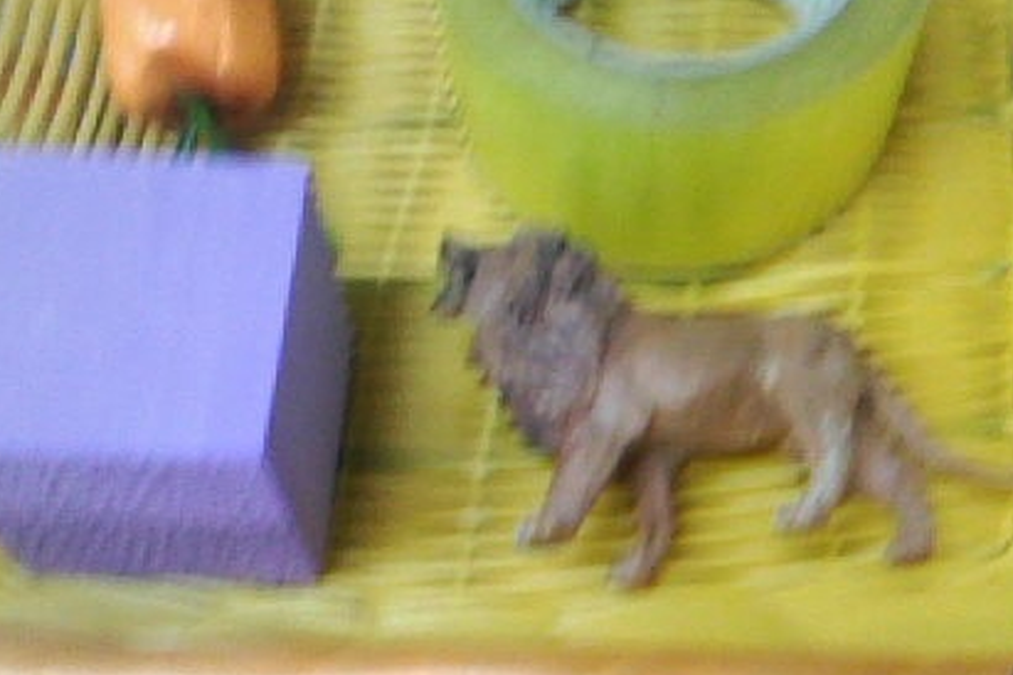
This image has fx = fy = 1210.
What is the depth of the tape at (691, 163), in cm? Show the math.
Actual size ≈ 9.6 cm
Opposite edges: (459, 96), (898, 96)
Size in pixels = 898 - 459 = 439 px
Distance = focal length * actual size / size in pixels = 1210 * 9.6 / 439 = 26.5 cm
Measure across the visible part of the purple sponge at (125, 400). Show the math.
Actual size ≈ 7.9 cm
Opposite edges: (118, 571), (136, 153)
Size in pixels = sqrt((136 - 118)^2 + (571 - 153)^2) = 418 px
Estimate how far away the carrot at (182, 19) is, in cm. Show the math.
Actual size ≈ 3.9 cm
Opposite edges: (102, 19), (277, 19)
Size in pixels = 277 - 102 = 175 px
Distance = focal length * actual size / size in pixels = 1210 * 3.9 / 175 = 27.0 cm
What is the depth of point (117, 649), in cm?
19.3
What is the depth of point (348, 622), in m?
0.241
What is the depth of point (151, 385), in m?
0.208
